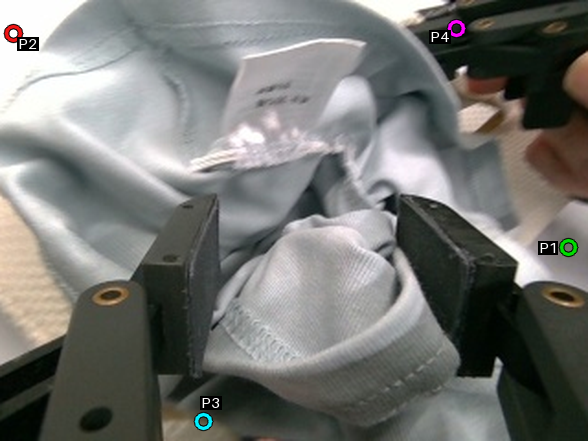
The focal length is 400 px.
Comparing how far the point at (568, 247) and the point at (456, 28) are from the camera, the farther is the point at (568, 247).
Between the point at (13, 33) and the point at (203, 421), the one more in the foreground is the point at (203, 421).
